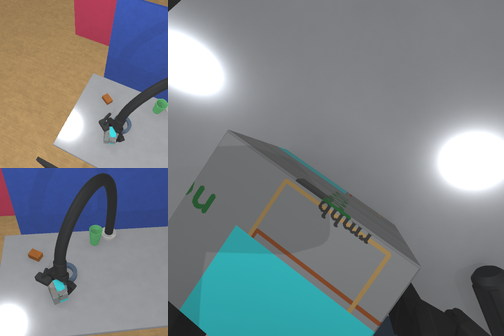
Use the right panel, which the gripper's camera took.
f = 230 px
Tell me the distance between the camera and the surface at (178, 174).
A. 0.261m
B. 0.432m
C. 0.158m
C. 0.158m
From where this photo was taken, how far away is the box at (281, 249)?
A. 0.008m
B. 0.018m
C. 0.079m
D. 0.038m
C. 0.079m
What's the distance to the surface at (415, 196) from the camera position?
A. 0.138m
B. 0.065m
A. 0.138m
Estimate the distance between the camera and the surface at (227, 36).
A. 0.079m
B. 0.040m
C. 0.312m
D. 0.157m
D. 0.157m
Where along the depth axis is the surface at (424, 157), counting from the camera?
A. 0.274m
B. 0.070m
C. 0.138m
C. 0.138m
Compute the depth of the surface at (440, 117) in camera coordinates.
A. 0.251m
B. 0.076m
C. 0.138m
C. 0.138m
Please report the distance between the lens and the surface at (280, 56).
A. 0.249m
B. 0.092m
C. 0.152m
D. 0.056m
C. 0.152m
